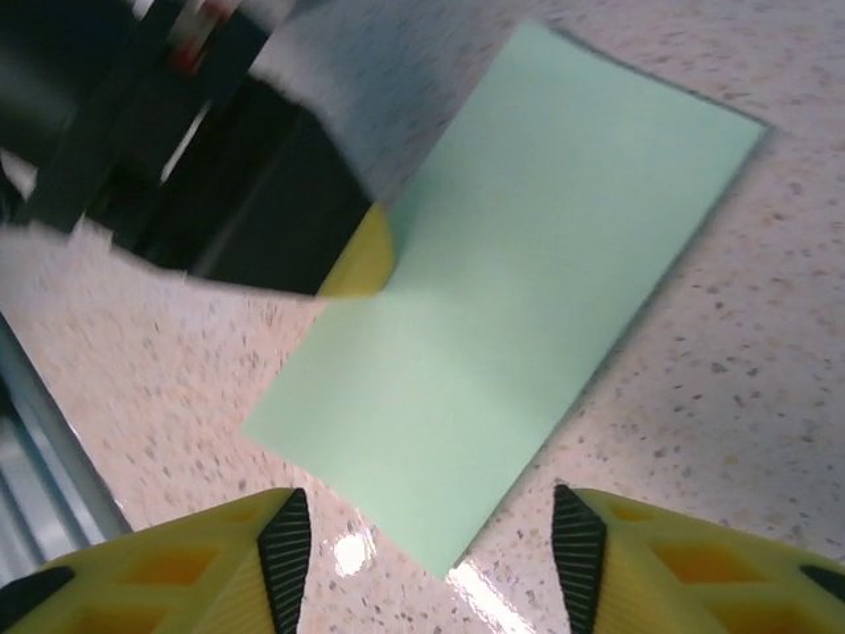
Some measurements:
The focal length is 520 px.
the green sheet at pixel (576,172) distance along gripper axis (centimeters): 13.9
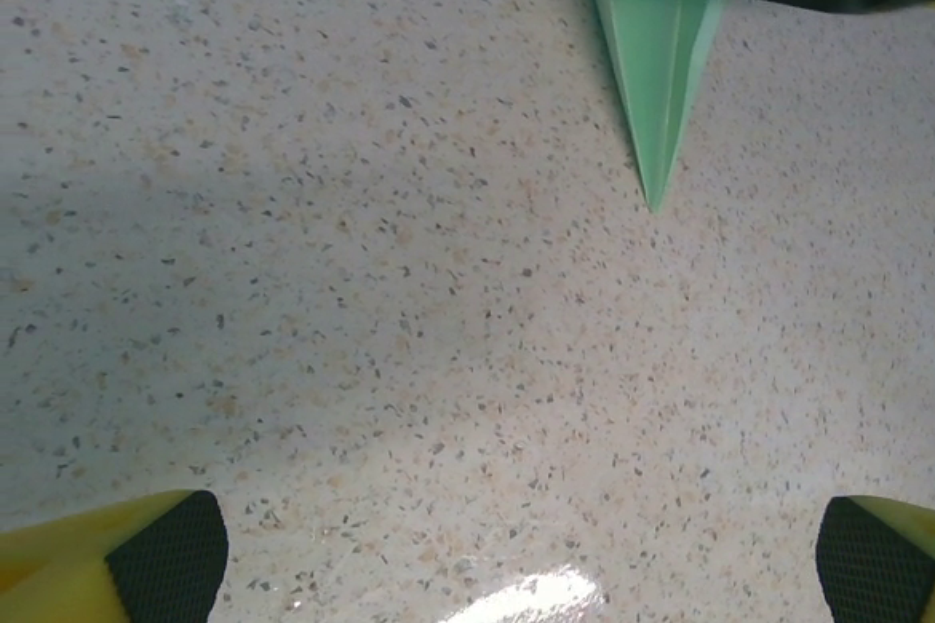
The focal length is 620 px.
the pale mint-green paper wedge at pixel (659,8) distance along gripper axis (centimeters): 21.6
